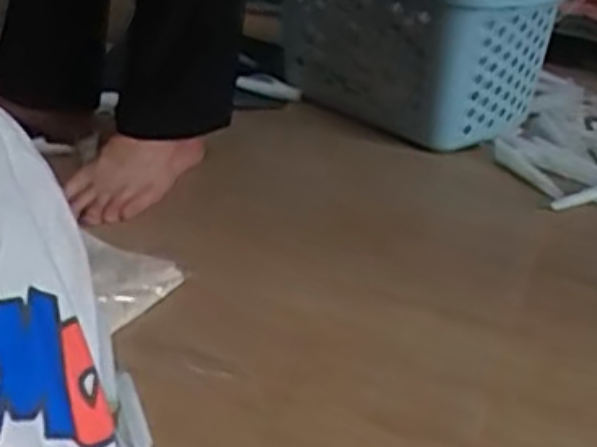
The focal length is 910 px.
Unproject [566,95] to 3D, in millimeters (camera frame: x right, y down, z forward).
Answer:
(431, -207, 1441)

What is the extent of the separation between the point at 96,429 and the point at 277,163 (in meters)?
0.829

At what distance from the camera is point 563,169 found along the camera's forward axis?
4.163 feet

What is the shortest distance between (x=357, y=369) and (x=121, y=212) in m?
0.369

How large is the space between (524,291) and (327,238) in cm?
25.8

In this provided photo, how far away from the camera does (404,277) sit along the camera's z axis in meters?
0.988

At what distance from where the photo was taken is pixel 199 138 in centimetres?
116.4

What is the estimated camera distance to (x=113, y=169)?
1.080m

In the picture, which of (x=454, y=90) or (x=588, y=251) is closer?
(x=588, y=251)

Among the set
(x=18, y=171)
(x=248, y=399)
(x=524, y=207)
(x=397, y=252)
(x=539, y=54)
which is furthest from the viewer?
(x=539, y=54)

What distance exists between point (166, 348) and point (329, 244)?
1.039 ft

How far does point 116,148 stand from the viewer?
1.099 meters

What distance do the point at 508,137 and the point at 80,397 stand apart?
96.6 cm

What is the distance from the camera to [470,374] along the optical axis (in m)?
0.819

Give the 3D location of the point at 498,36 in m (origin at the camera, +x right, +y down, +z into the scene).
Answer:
(0.270, -0.253, 1.214)

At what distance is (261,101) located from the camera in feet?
4.660

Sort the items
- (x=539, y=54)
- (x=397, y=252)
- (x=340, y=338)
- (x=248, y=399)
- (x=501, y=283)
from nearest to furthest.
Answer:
(x=248, y=399), (x=340, y=338), (x=501, y=283), (x=397, y=252), (x=539, y=54)

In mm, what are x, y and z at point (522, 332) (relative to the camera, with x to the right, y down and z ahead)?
(219, 106, 880)

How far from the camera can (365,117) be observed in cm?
137.8

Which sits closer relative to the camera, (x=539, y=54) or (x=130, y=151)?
(x=130, y=151)

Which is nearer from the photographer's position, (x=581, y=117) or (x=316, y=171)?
(x=316, y=171)

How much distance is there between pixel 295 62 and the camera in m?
1.450

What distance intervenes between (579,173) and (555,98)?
223mm
